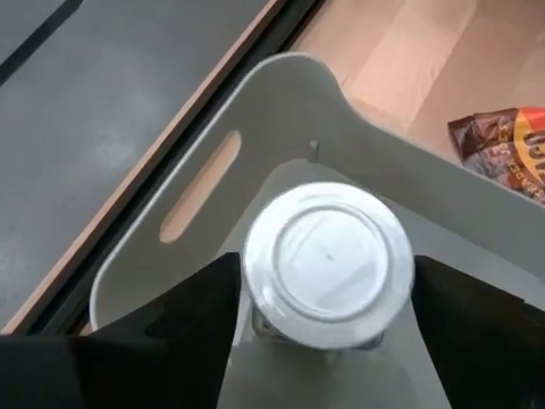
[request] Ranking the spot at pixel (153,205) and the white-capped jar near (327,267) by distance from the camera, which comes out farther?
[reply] the spot at pixel (153,205)
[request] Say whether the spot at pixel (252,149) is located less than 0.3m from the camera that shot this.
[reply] yes
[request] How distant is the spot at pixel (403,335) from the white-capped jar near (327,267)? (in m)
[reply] approx. 0.120m
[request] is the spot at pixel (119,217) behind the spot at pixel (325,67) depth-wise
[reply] yes
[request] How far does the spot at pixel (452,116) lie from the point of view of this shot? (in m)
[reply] approx. 0.235m
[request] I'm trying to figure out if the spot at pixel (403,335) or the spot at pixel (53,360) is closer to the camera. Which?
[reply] the spot at pixel (53,360)
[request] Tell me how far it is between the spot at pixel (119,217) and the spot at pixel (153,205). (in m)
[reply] approx. 0.084m
